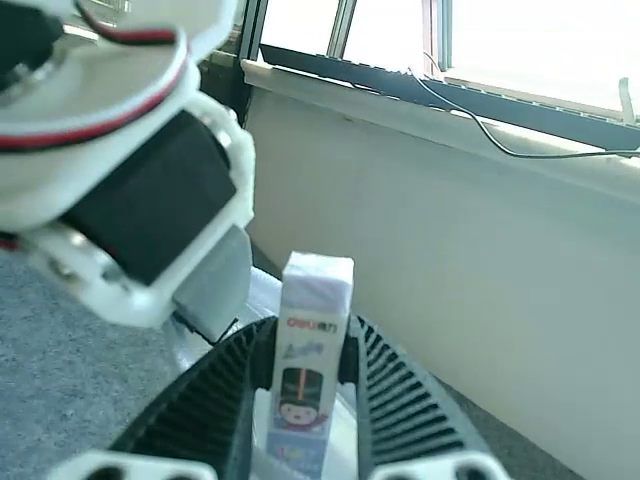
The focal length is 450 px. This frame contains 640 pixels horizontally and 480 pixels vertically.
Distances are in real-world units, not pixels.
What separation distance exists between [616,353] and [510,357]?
92 millimetres

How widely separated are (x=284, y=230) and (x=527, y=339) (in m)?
0.361

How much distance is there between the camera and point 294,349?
0.119m

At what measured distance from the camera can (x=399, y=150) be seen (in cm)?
50.8

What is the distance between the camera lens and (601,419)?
388 mm

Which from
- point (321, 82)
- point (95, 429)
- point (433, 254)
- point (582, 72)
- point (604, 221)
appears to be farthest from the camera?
point (582, 72)

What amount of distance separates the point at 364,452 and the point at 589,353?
384mm

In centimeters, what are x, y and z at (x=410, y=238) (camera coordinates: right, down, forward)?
(8.9, -0.2, 50.9)

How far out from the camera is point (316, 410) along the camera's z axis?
0.124 meters

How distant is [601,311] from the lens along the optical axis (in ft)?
1.252

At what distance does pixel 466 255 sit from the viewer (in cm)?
46.4

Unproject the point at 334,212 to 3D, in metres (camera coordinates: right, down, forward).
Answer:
(0.003, -0.037, 0.587)

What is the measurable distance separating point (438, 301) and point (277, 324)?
0.391m

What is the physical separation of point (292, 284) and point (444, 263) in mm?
389

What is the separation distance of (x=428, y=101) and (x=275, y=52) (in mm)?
250

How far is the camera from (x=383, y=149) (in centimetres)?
52.4

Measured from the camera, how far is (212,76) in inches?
26.36

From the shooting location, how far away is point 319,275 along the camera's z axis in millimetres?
115

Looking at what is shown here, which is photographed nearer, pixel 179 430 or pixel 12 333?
pixel 179 430

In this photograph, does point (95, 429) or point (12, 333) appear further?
point (12, 333)

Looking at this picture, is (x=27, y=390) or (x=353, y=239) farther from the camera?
(x=353, y=239)

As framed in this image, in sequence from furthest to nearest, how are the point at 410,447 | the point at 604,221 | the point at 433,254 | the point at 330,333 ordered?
the point at 433,254, the point at 604,221, the point at 330,333, the point at 410,447

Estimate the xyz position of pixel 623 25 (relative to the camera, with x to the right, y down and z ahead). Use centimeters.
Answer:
(47.5, -35.1, 73.1)
